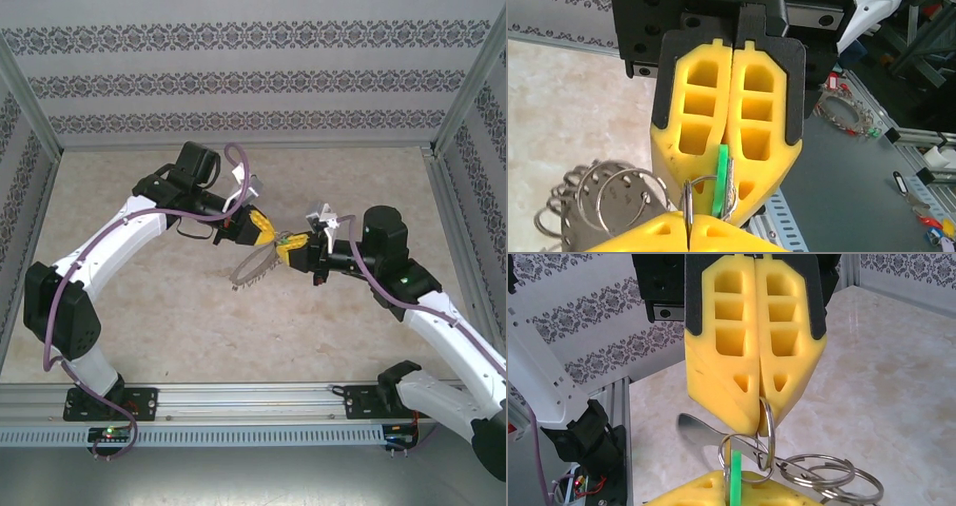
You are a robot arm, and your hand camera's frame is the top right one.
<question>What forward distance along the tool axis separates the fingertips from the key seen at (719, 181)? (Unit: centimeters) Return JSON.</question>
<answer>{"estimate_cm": 1.2}</answer>
